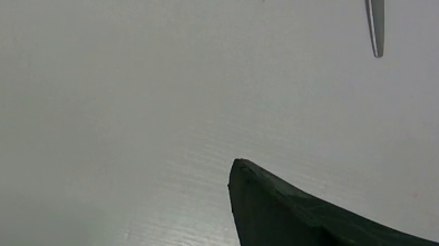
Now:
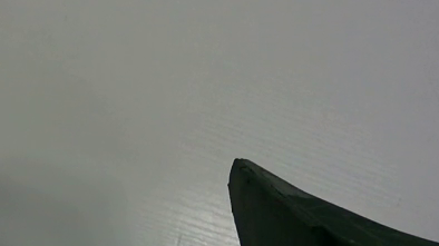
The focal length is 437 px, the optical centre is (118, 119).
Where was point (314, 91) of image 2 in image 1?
[244, 94]
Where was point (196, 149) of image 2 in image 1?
[140, 152]
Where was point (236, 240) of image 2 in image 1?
[182, 233]
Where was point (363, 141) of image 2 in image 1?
[290, 136]
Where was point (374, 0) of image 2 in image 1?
[291, 12]
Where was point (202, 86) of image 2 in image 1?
[142, 95]
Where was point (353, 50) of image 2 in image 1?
[276, 56]
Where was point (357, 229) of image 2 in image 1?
on the gripper
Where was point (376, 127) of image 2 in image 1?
[300, 123]
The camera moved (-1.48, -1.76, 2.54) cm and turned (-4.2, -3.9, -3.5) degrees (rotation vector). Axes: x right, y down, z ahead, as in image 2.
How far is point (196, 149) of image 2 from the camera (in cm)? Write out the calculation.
In image 1: (140, 152)
Lens distortion: small
With the camera's turn undone = (140, 152) rotated by (4.2, 3.9, 3.5) degrees = (169, 122)
Disparity in x = 169 - 196 = -27 px
Pixels from centre = 169 - 118 = 51 px
Depth = (focal length * move right - pixels from centre * move ahead) / disparity = (437 * (-1.48) - 51 * 2.54) / (-27) = (-646.76 - 129.54) / (-27) = -776.3 / (-27) = 28.8 cm
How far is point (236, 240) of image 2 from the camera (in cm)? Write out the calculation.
In image 1: (182, 233)
Lens distortion: small
With the camera's turn undone = (182, 233) rotated by (4.2, 3.9, 3.5) degrees = (205, 205)
Disparity in y = 205 - 240 = -35 px
Pixels from centre = 205 - 119 = 86 px
Depth = (focal length * move down - pixels from centre * move ahead) / disparity = (437 * (-1.76) - 86 * 2.54) / (-35) = (-769.12 - 218.44) / (-35) = -987.56 / (-35) = 28.2 cm
